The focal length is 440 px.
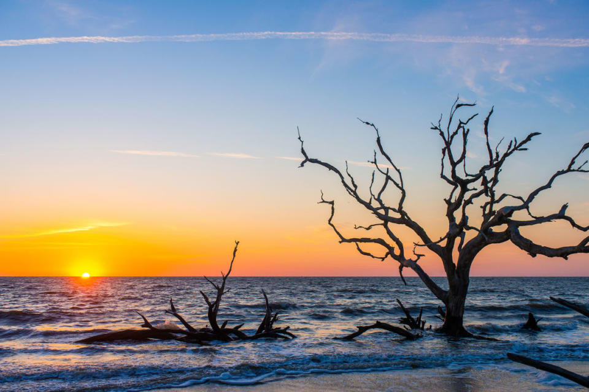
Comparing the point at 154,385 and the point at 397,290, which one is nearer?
the point at 154,385

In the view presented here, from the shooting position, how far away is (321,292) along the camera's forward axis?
2138 inches

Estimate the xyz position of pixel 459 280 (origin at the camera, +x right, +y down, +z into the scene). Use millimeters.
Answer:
(4982, 2542, 13281)

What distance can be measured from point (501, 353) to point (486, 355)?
693 millimetres

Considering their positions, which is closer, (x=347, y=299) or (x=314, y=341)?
(x=314, y=341)

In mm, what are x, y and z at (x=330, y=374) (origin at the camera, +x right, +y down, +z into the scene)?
(810, 4035, 9945)

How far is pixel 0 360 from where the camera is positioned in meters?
12.1

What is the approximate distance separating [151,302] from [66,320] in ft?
42.9

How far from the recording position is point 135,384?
922 cm

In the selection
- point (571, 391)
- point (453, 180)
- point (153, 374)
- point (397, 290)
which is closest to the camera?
point (571, 391)

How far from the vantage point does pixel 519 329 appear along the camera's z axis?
19.7 m

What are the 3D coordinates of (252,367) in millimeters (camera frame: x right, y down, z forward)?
(-996, 4064, 10445)

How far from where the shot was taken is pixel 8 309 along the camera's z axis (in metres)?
30.2

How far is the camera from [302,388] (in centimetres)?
866

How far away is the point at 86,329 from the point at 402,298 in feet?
99.2

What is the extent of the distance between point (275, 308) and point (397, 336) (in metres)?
17.6

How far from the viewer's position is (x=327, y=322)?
22609 millimetres

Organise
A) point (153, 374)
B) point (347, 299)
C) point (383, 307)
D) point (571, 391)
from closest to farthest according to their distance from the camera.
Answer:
point (571, 391) → point (153, 374) → point (383, 307) → point (347, 299)

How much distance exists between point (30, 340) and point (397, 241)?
13.7m

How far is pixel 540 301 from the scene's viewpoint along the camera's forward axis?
1555 inches

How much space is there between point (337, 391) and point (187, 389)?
9.62ft

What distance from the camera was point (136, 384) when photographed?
921 cm

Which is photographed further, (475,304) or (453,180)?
(475,304)
